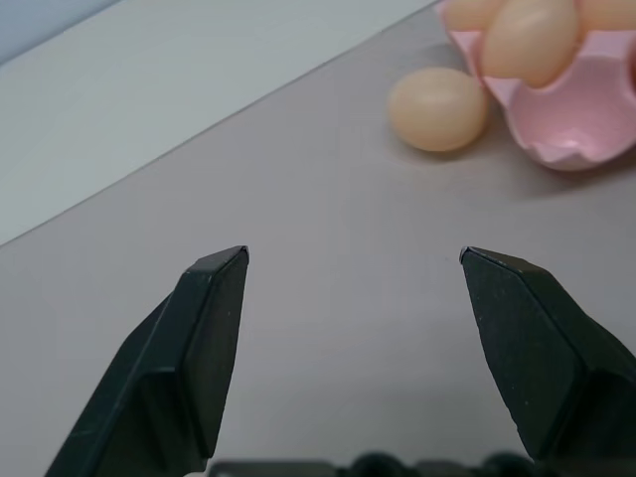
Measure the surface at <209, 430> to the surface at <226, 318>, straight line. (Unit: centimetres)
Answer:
2.1 cm
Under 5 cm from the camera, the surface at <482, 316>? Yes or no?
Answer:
No
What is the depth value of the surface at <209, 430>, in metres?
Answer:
0.070 m
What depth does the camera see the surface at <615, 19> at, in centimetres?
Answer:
16.2 cm
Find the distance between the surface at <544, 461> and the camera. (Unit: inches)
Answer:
2.5 in
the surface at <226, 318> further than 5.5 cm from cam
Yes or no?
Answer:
Yes
